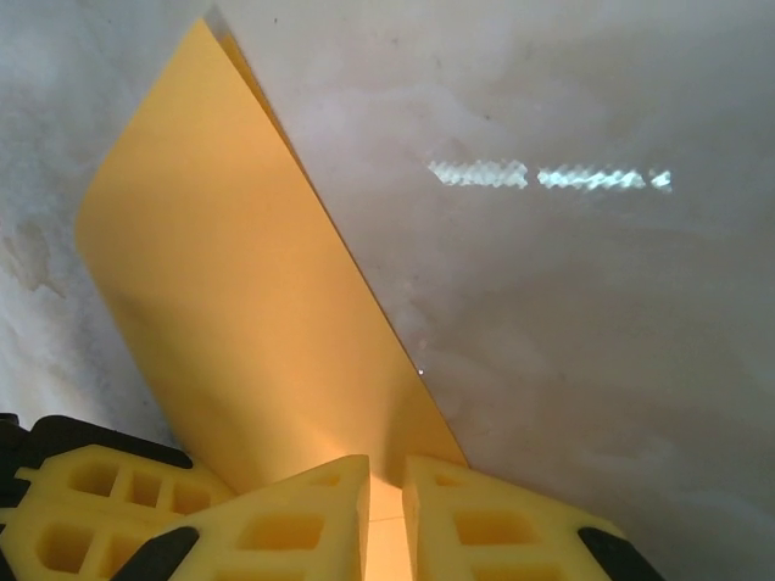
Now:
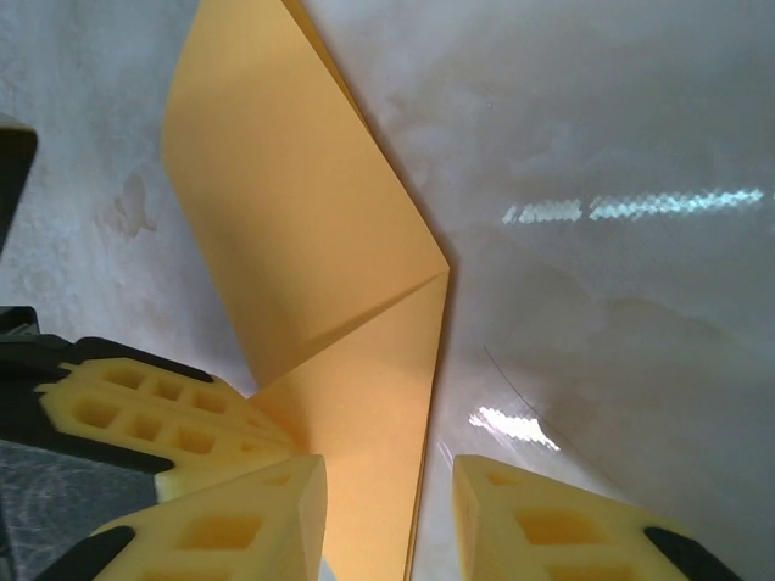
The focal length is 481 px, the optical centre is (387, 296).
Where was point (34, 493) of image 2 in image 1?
out of view
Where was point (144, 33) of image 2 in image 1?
[40, 54]
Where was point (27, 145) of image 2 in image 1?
moved
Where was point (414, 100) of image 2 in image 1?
[447, 319]
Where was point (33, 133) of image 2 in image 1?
moved
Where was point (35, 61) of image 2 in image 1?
out of view
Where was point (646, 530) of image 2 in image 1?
on the gripper
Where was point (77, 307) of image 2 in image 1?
out of view
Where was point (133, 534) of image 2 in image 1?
on the gripper
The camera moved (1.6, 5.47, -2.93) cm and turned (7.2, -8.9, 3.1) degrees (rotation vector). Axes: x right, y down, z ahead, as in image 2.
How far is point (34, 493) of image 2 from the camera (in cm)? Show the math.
Same point in image 1: out of view, so can't triangulate
Estimated depth ≈ 9.3 cm
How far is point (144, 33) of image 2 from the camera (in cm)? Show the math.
Same point in image 1: (40, 54)
Lens distortion: small
With the camera's turn undone = (40, 54) rotated by (-7.2, 8.9, -3.1) degrees = (147, 158)
Parallax in y = 158 − 33 = 125 px
Pixels from centre = 158 − 296 = -138 px
Depth = (focal length × move down − pixels from centre × move ahead) ÷ parallax = (481 × 5.47 − (-138) × (-2.93)) ÷ 125 = (2631.07 − 404.34) ÷ 125 = 2226.73 ÷ 125 = 17.8 cm
